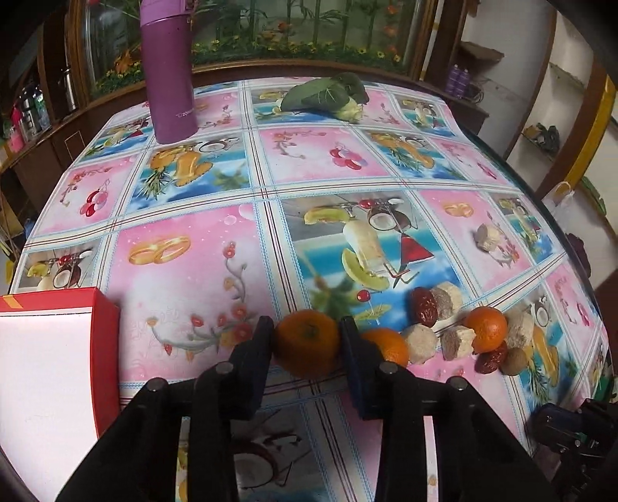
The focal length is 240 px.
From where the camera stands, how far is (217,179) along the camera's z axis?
19.6cm

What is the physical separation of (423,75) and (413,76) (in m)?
0.20

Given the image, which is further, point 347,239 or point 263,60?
point 263,60

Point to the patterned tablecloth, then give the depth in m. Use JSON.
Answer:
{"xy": [200, 270], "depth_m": 0.143}

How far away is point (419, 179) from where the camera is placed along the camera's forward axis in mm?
232

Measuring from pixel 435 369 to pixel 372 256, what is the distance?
0.09m

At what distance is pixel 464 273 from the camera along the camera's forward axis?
0.16 meters

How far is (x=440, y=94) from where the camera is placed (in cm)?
90.9

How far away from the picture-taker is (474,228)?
0.20 metres

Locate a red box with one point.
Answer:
(50, 355)

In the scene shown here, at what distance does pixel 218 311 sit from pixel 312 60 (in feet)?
3.95

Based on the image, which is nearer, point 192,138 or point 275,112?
point 192,138

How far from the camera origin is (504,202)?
247 mm

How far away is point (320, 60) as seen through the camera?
0.83m

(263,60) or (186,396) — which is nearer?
(186,396)

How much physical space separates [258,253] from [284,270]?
0.02 meters

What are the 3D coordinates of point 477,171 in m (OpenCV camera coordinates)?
(0.270, -0.142, 0.286)

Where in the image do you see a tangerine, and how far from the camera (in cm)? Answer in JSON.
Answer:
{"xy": [306, 343], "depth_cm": 10.0}

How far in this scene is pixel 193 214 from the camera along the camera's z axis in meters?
0.17

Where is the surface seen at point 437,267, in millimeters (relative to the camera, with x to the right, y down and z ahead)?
(100, 4, 163)
